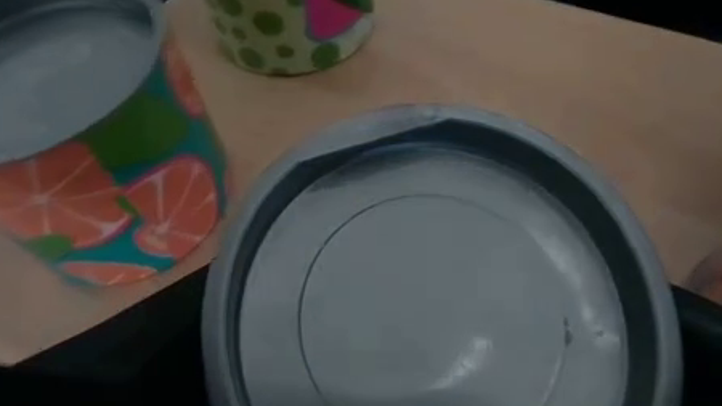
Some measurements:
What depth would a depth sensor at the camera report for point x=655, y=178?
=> Roughly 15.2 cm.
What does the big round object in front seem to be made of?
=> Shiny grey metal
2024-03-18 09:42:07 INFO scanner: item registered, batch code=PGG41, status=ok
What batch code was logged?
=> PGG41
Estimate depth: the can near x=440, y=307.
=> Roughly 7.8 cm.
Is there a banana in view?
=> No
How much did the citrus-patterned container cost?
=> The photo can't show what it cost.
